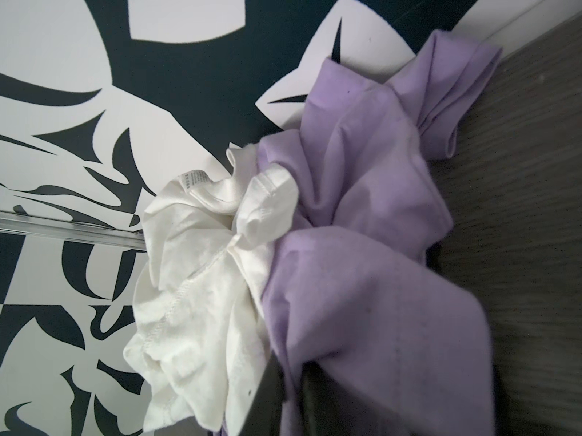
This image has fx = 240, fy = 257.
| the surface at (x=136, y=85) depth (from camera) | 8.4 in |
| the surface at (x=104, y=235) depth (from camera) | 22.6 in |
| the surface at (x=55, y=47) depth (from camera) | 7.2 in |
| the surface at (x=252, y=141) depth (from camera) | 10.6 in |
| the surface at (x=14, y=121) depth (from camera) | 10.1 in |
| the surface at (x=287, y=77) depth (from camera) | 7.7 in |
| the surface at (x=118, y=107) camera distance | 9.3 in |
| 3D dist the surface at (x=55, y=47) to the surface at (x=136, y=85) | 2.0 in |
